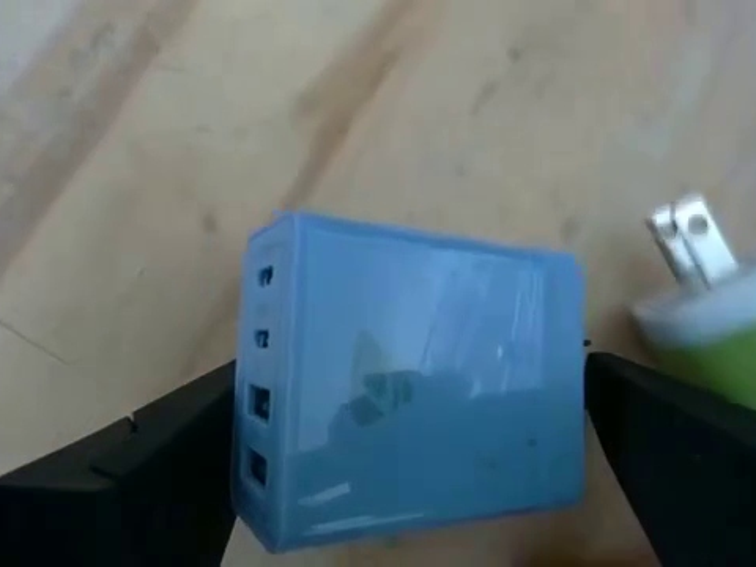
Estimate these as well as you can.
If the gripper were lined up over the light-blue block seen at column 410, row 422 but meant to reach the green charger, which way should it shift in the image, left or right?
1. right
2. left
1
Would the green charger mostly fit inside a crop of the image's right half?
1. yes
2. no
1
